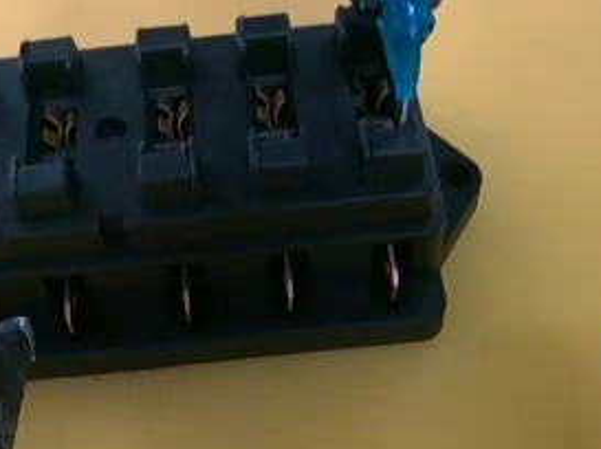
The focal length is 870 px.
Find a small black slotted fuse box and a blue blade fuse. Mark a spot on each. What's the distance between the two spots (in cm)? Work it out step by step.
Small black slotted fuse box: pixel (175, 196), depth: about 11.5 cm
Blue blade fuse: pixel (406, 25), depth: about 11.1 cm
Offset in the image plane: about 3.7 cm
Depth offset = 11.5 - 11.1 = 0.4 cm
Straight-line distance = sqrt(offset in the image plane^2 + depth offset^2) = sqrt(3.7^2 + 0.4^2) = 3.7 cm
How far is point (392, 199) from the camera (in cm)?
11.5
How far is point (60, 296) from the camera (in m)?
0.12
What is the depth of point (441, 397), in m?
0.13
